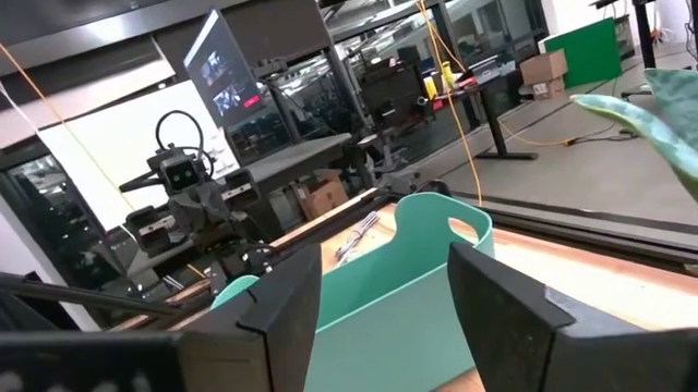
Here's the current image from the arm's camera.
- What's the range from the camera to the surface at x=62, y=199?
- 2993 mm
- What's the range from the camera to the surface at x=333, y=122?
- 3640 mm
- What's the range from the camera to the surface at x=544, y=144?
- 3153 mm
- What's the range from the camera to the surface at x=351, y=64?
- 3730 mm
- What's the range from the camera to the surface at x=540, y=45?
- 4713 mm
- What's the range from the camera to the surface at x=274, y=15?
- 3280 mm
